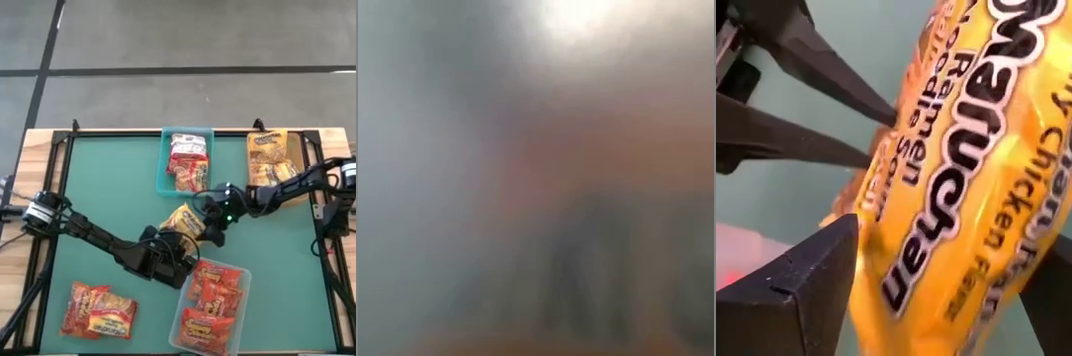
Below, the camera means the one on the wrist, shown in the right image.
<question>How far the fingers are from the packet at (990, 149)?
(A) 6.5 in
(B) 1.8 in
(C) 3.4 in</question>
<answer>(B)</answer>
